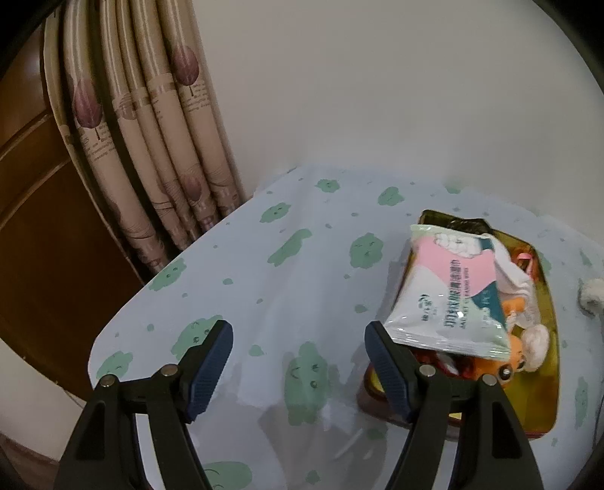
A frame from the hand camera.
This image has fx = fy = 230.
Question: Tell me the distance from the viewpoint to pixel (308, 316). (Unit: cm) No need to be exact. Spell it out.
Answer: Twenty-two centimetres.

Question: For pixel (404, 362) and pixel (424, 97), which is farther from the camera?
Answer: Pixel (424, 97).

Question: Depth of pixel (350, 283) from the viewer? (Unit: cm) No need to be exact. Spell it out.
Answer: Twenty-five centimetres.

